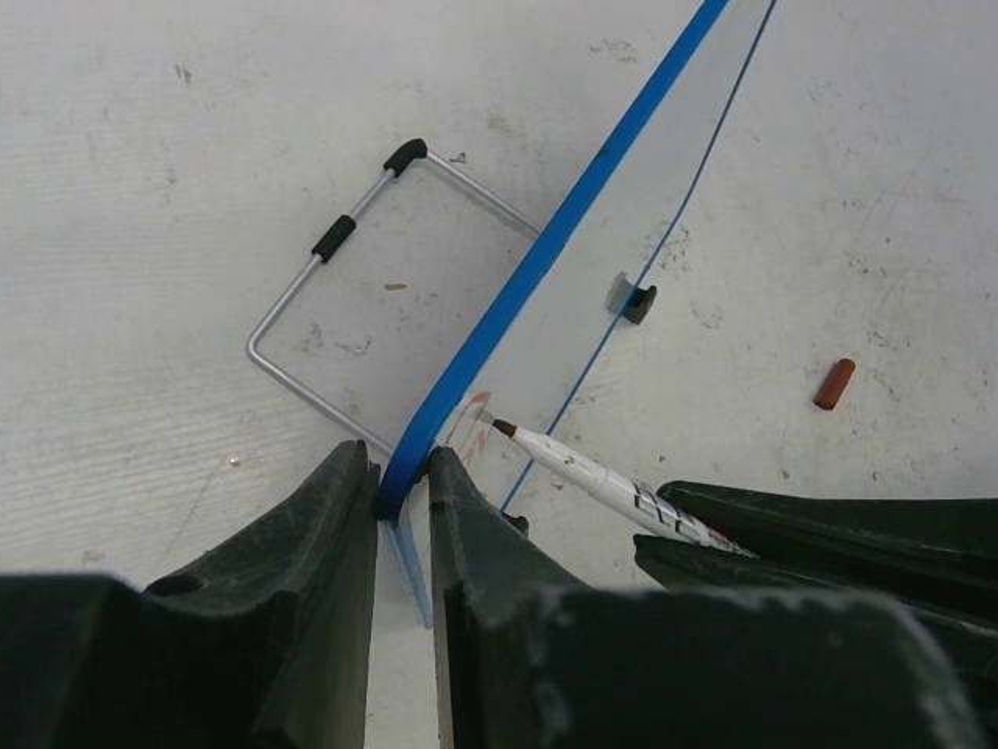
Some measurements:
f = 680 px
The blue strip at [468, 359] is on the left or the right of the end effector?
right
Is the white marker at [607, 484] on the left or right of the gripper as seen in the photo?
right
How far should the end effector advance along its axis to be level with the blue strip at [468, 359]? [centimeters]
0.9
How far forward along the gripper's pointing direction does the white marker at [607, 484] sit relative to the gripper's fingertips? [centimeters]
1.7
